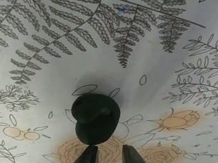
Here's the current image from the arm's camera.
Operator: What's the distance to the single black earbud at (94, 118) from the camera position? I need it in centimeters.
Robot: 14.0 cm, roughly.
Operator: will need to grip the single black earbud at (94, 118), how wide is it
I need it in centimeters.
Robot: 2.1 cm, roughly.
